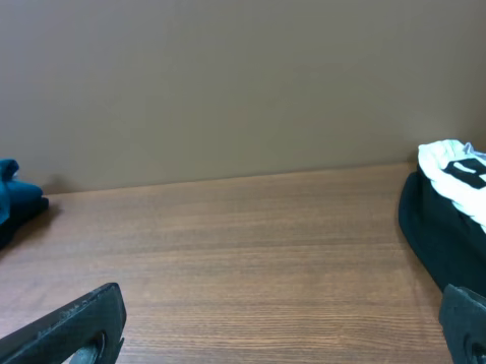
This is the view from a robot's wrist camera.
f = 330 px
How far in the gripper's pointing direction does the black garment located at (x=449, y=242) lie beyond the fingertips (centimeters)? 23.8
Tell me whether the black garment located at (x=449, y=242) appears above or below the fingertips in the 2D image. above
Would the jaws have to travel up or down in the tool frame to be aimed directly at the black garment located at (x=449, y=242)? down
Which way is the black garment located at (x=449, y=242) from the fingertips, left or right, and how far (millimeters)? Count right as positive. +180
